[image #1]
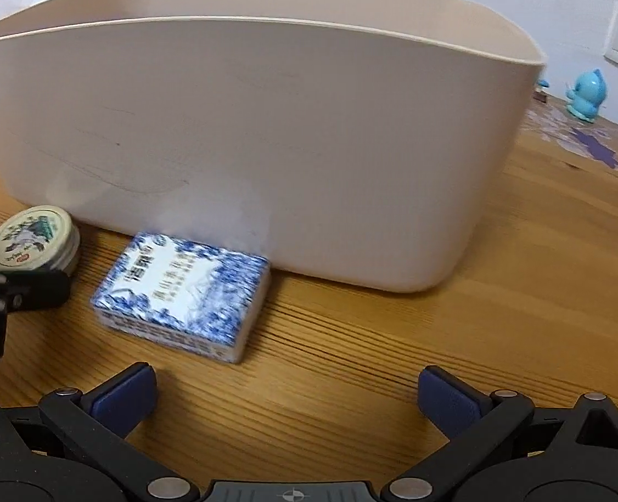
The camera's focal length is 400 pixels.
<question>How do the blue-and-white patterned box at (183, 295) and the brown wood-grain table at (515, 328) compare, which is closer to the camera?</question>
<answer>The blue-and-white patterned box</answer>
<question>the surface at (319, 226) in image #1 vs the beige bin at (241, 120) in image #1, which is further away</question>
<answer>The surface at (319, 226) in image #1</answer>
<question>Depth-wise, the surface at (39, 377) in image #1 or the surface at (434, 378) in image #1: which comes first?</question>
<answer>The surface at (434, 378) in image #1</answer>
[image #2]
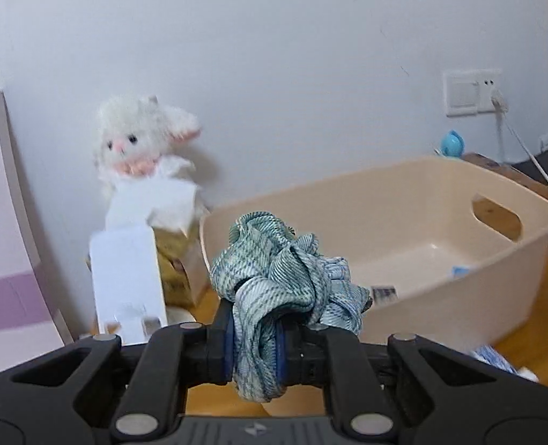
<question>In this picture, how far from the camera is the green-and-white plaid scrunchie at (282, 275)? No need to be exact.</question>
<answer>Roughly 5 in</answer>
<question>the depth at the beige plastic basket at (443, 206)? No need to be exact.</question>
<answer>Roughly 17 in</answer>
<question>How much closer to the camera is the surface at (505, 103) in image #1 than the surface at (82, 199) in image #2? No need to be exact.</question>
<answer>20 in</answer>
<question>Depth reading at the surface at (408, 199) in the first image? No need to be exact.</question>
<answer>Roughly 5 in</answer>
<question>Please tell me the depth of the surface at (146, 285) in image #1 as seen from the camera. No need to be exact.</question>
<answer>Roughly 6 in</answer>
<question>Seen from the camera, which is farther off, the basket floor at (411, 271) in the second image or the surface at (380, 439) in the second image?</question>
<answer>The basket floor at (411, 271) in the second image</answer>
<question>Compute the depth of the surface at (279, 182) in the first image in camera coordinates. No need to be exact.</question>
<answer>Roughly 6 in</answer>
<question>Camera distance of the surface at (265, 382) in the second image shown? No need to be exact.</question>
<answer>Roughly 5 in</answer>
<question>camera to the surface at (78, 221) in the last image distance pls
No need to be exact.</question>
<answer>Roughly 25 in</answer>
